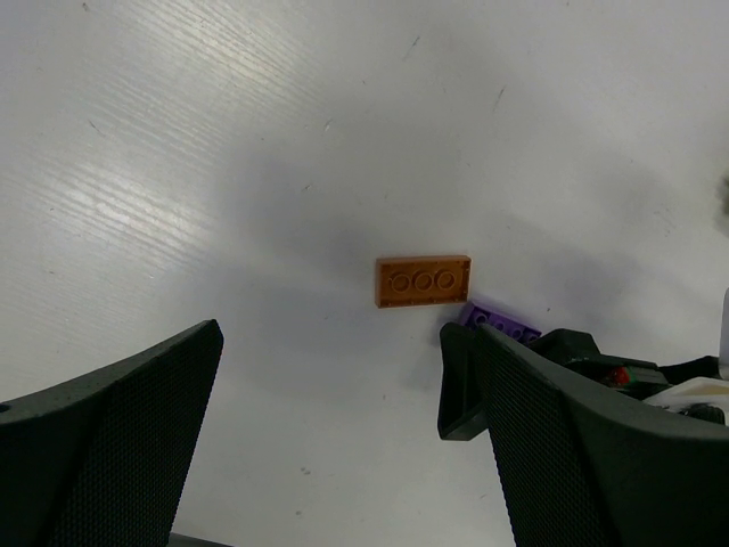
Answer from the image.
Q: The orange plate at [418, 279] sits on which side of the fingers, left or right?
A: right
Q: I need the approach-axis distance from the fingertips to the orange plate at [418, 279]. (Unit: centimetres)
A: 10.6
